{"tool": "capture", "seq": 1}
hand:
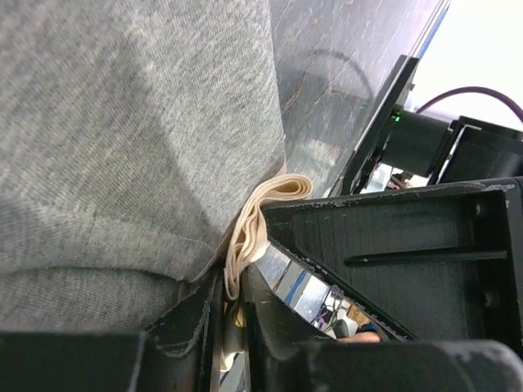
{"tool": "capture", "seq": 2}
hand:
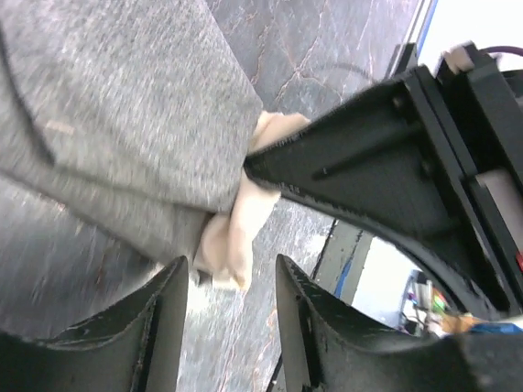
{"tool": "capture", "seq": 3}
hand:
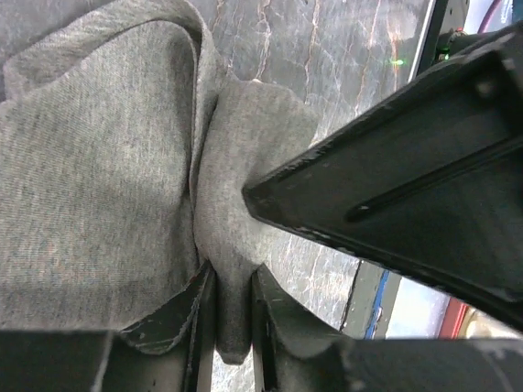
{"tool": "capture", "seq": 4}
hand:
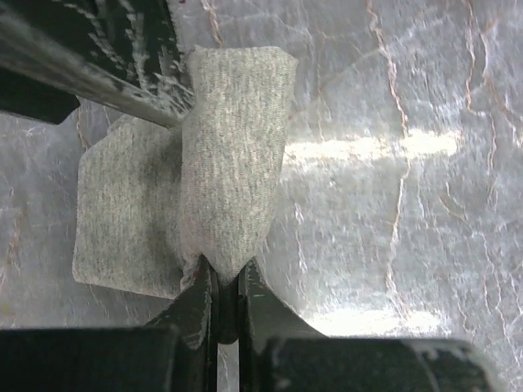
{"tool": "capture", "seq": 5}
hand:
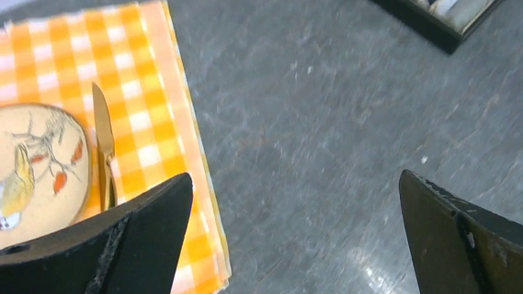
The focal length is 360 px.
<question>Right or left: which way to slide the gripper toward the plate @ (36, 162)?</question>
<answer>left</answer>
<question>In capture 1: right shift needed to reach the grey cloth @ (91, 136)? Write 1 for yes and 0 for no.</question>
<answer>0</answer>
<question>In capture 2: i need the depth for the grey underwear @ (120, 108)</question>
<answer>123 millimetres</answer>
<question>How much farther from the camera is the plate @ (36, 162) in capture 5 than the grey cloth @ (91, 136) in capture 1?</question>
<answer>357 millimetres</answer>
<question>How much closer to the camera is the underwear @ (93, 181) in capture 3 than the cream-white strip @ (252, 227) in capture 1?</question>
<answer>32 millimetres</answer>
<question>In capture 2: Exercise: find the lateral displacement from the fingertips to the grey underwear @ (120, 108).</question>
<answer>left 38 millimetres</answer>
